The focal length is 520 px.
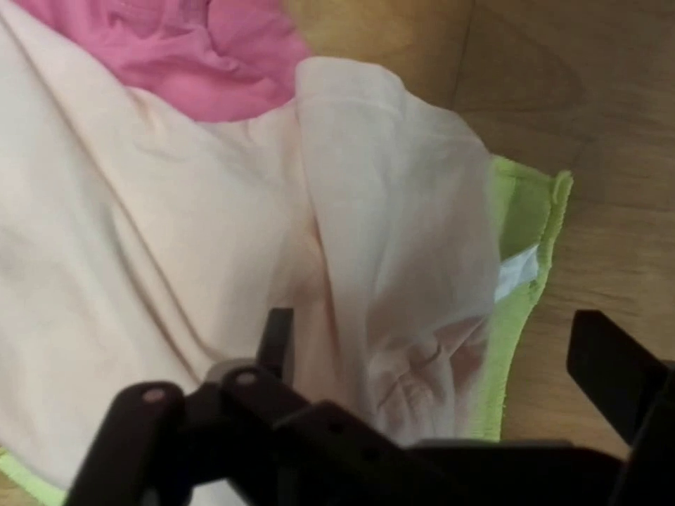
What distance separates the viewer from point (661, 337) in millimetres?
295

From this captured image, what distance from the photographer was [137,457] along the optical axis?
0.291 ft

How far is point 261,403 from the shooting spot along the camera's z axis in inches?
4.15

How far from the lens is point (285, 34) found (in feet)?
0.766

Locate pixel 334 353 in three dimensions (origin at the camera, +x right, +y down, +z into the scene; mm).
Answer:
(-1, 41, 207)

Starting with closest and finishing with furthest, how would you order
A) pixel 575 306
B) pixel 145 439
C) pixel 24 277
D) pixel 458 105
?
pixel 145 439, pixel 24 277, pixel 458 105, pixel 575 306

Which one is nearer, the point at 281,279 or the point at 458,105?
the point at 281,279

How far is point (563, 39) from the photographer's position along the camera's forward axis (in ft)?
0.862

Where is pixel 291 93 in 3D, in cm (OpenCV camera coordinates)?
(-2.1, -7.3, 23.7)

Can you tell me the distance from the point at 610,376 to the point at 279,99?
17.3 cm

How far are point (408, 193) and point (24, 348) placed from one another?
147mm

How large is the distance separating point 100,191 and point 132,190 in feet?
0.035

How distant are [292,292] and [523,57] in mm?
172

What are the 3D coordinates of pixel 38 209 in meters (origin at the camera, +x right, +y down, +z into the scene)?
(-0.105, -0.015, 0.181)

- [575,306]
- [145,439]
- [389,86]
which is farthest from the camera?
[575,306]

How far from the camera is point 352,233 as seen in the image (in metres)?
0.202

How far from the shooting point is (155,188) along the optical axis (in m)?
0.187

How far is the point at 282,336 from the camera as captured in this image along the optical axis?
136mm

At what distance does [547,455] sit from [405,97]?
177 millimetres

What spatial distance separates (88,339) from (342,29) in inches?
6.95

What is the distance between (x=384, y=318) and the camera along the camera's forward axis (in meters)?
0.198

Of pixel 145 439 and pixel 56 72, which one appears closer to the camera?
pixel 145 439
